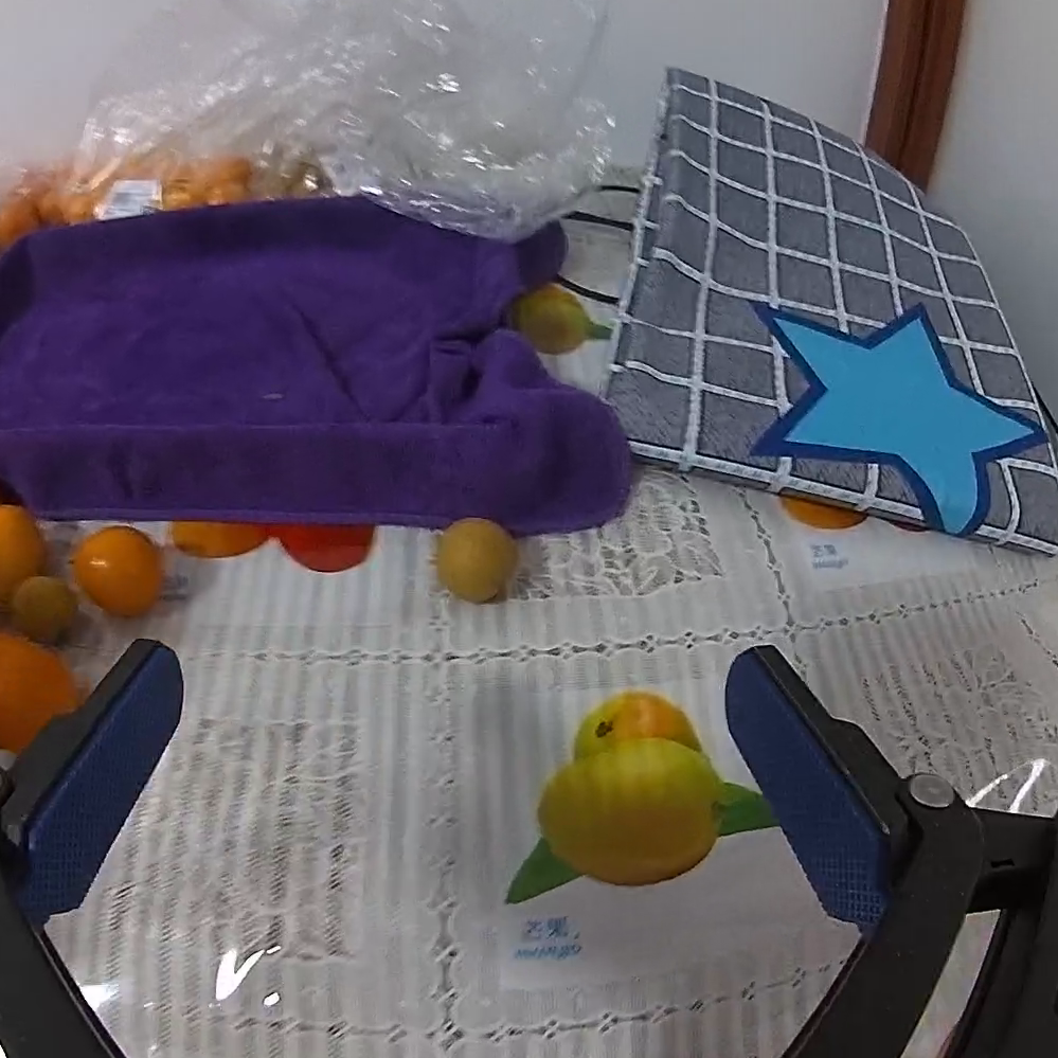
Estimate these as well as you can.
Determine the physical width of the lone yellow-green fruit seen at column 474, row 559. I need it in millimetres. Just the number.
27

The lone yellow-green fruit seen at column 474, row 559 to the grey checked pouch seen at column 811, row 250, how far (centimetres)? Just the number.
27.7

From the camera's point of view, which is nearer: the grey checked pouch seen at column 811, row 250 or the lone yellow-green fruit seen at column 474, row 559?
lone yellow-green fruit

